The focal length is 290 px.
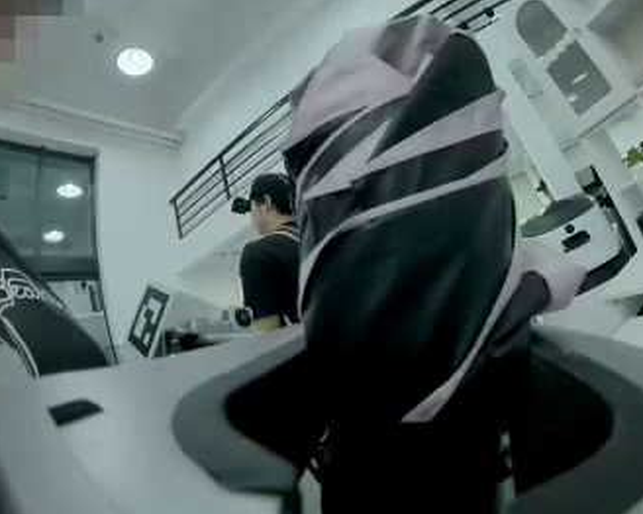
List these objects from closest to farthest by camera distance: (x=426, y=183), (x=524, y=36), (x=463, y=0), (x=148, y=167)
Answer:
(x=426, y=183)
(x=524, y=36)
(x=463, y=0)
(x=148, y=167)

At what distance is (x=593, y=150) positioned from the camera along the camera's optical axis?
0.74 metres

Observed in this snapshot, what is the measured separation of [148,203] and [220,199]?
4.574 feet

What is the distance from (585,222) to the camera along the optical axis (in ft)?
3.72

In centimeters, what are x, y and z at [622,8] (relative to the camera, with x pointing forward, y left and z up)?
(41.9, -98.0, 81.3)

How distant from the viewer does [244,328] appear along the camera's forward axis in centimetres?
28.3

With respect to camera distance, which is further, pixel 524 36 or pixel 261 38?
pixel 261 38

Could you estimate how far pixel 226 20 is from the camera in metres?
3.42

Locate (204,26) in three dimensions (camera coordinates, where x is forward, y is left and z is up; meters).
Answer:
(3.445, 1.863, 3.018)

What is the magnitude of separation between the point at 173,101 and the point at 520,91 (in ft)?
17.25

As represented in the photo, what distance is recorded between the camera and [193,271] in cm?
501.2

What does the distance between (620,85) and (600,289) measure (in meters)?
1.07

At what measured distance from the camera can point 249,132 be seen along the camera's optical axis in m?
3.89

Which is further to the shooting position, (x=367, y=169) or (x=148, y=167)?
(x=148, y=167)

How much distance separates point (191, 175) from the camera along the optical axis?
4748mm

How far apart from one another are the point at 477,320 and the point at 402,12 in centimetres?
365.3

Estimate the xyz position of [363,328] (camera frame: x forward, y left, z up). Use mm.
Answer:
(86, -11, -20)

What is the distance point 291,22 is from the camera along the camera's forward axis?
3.55 metres

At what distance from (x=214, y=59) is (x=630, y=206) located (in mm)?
5255

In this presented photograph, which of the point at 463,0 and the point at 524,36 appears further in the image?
the point at 463,0

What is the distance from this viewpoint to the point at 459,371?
0.08 metres

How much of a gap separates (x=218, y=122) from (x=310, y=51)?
72.05 inches

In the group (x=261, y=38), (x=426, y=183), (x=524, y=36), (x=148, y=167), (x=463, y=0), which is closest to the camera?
(x=426, y=183)
